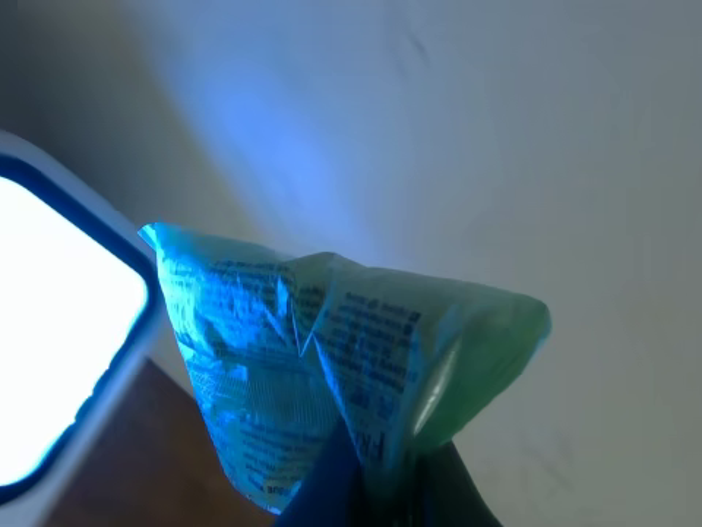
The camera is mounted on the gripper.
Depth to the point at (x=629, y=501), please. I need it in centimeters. I'd say 31.4 centimeters.
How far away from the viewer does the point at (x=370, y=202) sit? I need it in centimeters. Around 19.8 centimeters.
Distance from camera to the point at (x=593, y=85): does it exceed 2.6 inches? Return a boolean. True
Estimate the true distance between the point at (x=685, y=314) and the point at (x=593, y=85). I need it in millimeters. Just about 122 millimeters.
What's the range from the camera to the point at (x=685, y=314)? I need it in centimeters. It's 20.5 centimeters away.
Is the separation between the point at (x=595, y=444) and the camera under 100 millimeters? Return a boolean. False
